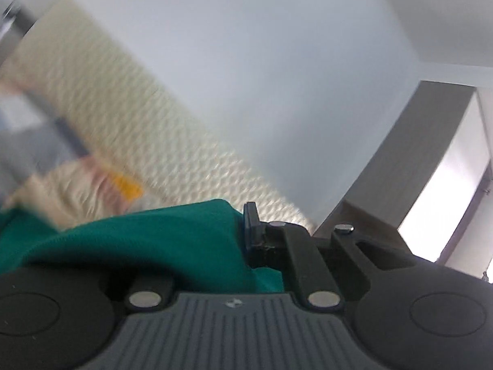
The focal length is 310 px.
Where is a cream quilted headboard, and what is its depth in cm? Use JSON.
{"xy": [123, 110], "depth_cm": 135.8}
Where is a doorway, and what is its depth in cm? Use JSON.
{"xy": [481, 222], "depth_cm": 245.1}
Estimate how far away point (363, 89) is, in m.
2.158
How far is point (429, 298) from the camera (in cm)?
5.3
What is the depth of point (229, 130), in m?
1.763
